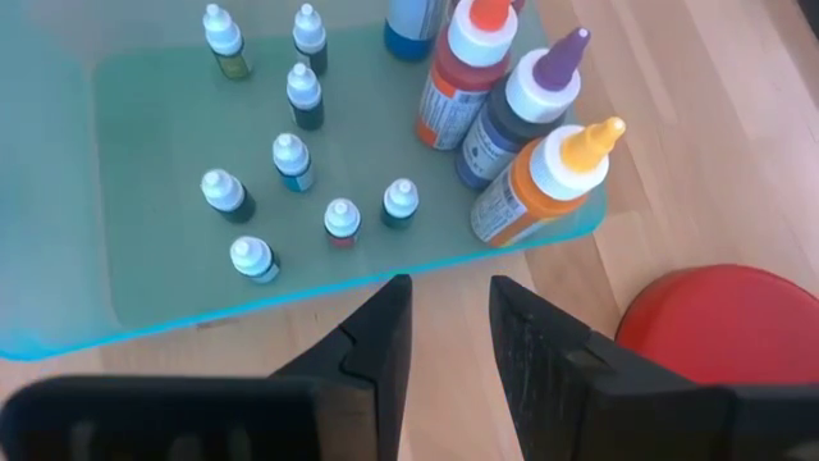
Horizontally, the green tray seen at (154, 109) is offset from the gripper to the left.
Depth-wise, along the approach, the green tray seen at (154, 109) lies in front of the fingers by 156 millimetres.
